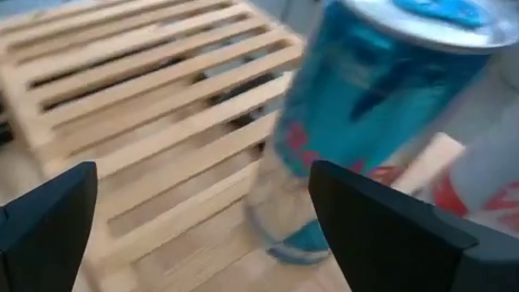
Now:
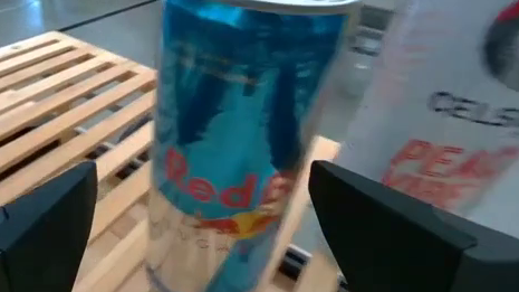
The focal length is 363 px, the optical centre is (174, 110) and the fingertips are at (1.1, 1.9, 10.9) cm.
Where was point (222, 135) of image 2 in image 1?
[345, 124]
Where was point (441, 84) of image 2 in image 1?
out of view
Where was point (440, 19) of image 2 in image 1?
out of view
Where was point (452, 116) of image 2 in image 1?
out of view
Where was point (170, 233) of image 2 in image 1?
[274, 183]
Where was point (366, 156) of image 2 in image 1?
[483, 169]
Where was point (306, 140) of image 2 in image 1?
[422, 143]
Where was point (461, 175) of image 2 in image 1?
out of view
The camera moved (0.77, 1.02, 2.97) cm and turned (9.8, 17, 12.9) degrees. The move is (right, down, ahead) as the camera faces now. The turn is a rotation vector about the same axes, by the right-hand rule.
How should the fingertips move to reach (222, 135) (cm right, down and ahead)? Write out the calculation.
Match in image 1: (345, 124)
Lens distortion: small
Corrected for the turn = (345, 124) rotated by (-9.8, -17, -12.9) degrees = (234, 159)
Disparity in y = 159 − 135 = 24 px
Pixels from centre = 159 − 110 = 49 px
Depth = (focal length × move down − pixels from centre × move ahead) / disparity = (363 × 1.02 − 49 × 2.97) / 24 = (370.26 − 145.53) / 24 = 224.73 / 24 = 9.4 cm
Right of the camera = (x − centre x) × depth / focal length = (222 − 174) × 9.4 / 363 = 1.2 cm
Down from the camera = (y − centre y) × depth / focal length = (135 − 110) × 9.4 / 363 = 0.6 cm
Offset = (right, down, depth) − fingertips = (1.2, 0.6, 9.4) − (1.1, 1.9, 10.9) = (0.1, -1.3, -1.5) cm
If I closed now, would that point be between the fingertips? maybe
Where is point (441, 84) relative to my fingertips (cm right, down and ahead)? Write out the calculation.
Match in image 1: out of view, so can't triangulate
Depth by eye ≈ 11.3 cm
Right of the camera = (x − centre x) × depth / focal length = (441 − 174) × 11.3 / 363 = 8.3 cm
Down from the camera = (y − centre y) × depth / focal length = (84 − 110) × 11.3 / 363 = -0.8 cm
Offset = (right, down, depth) − fingertips = (8.3, -0.8, 11.3) − (1.1, 1.9, 10.9) = (7.2, -2.7, 0.4) cm
If I closed now, would that point be between the fingertips? no
